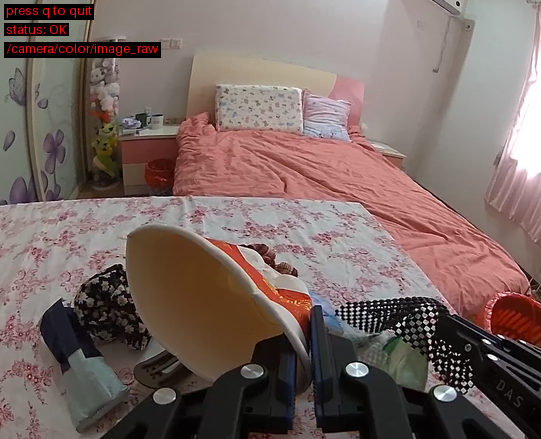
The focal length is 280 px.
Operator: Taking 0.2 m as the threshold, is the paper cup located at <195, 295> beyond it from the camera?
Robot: No
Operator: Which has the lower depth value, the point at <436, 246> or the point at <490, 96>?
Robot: The point at <436, 246>
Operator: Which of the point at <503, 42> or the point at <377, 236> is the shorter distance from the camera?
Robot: The point at <377, 236>
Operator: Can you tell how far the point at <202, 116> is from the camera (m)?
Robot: 1.90 m
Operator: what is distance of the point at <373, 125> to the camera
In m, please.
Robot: 2.63 m
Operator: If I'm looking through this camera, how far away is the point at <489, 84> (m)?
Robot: 2.02 m
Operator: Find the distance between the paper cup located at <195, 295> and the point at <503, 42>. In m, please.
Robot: 3.44 m
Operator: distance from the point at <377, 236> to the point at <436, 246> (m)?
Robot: 0.69 m
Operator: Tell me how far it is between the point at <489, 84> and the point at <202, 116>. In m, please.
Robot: 2.77 m
